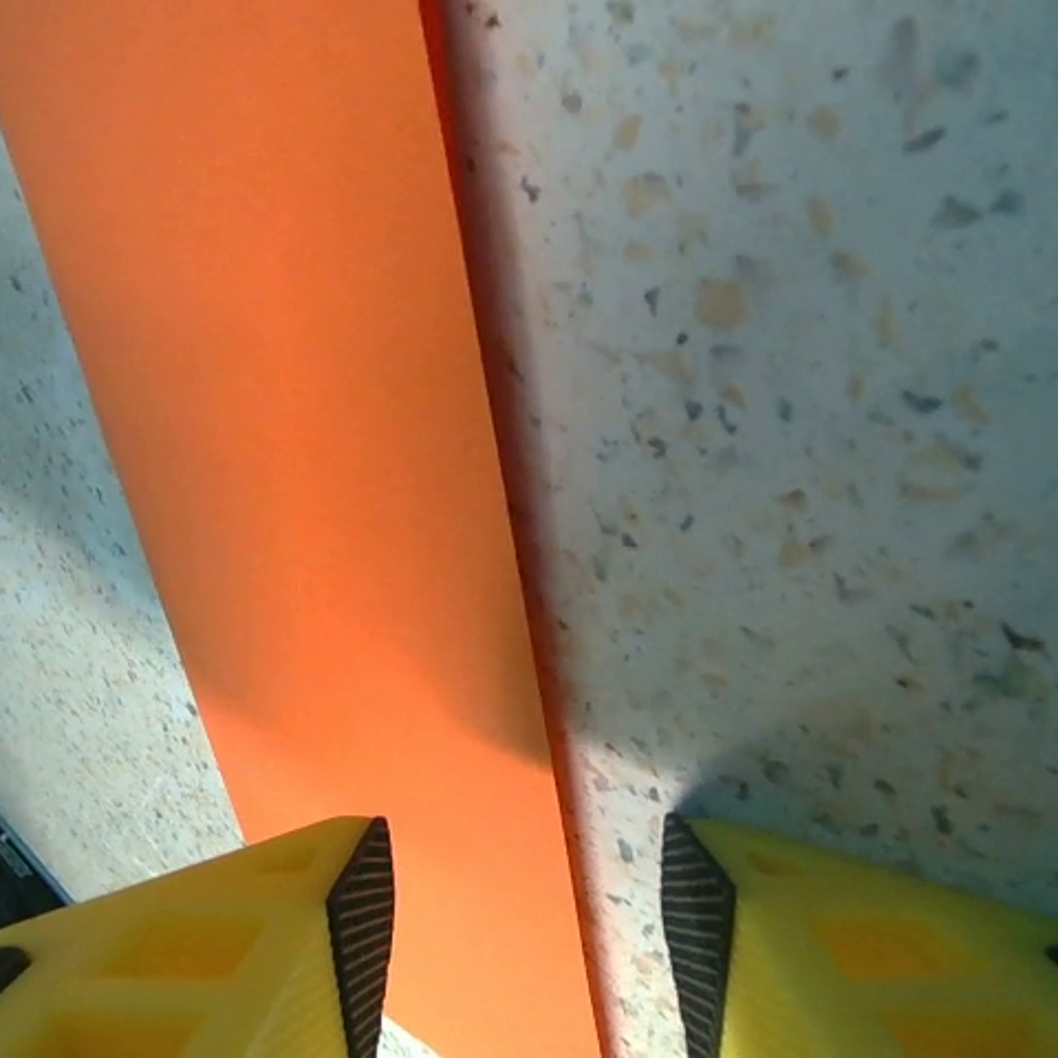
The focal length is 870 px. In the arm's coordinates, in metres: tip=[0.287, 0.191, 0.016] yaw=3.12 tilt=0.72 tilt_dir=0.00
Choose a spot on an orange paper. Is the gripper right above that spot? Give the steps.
Orange paper: pixel (230, 159)
Spot straight below the gripper: (593, 802)
Offset right in the image ~ -0.051 m
Offset up in the image ~ 0.067 m
Image right, in the arm's axes = (cos(yaw), sin(yaw)) = (cos(3.12), sin(3.12)) = (-1.000, 0.022)
Image up, in the arm's axes = (-sin(yaw), cos(yaw)) = (-0.022, -1.000)
Move = offset right * image right + offset up * image up = -0.051 * (-1.000, 0.022) + 0.067 * (-0.022, -1.000) = (0.050, -0.068) m
Target = tip + move = (0.287, 0.191) + (0.050, -0.068) = (0.337, 0.123) m
Distance to move = sqrt(0.050**2 + (-0.068)**2) = 0.084 m
Lined up (within 0.02 m)? 0.084 >= 0.02, so no
